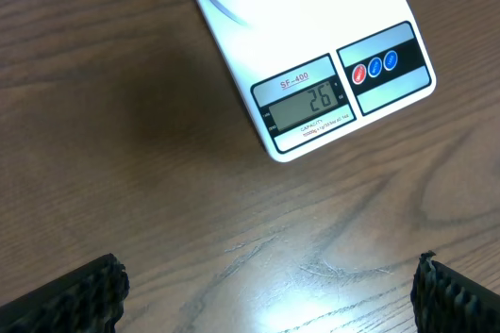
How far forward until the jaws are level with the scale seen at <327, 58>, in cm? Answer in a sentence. I'd say 18 cm.
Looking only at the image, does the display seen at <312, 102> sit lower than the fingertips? No.
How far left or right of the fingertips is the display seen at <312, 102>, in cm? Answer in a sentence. It's 3 cm to the right.
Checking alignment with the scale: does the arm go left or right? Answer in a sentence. Pretty sure it's right.
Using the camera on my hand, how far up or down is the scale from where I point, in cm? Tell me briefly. 5 cm up in the tool frame.
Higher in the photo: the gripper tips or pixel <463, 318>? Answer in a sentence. In the photo, the gripper tips appear higher than pixel <463, 318>.
